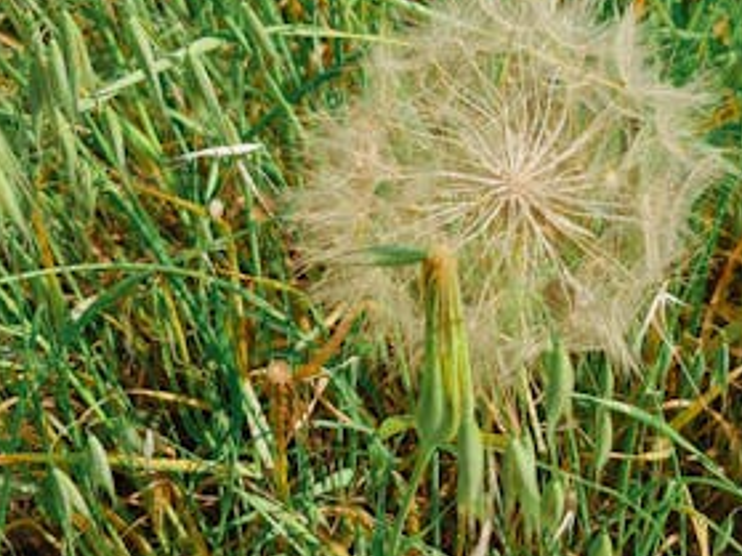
Prompt: Give me the range from the camera to the green seed pod at (472, 469).
Response: 437mm

Prompt: Please tell me the depth of the surface at (472, 150) as seen from the camera.
Response: 535mm

Prompt: how about the surface at (450, 70), is it farther than 1000mm from the camera
(Y/N)
Response: N

Prompt: What's the depth of the surface at (549, 192) in this frame?
Response: 532mm

Prompt: Calculate the distance from the surface at (549, 192) to the green seed pod at (472, 469).
Response: 111mm

Prompt: I want to know how far the surface at (57, 78) is from the camera.
Response: 481mm

Prompt: What is the distance between the surface at (450, 70) and the surface at (57, 78), measured point to point?
Response: 114mm

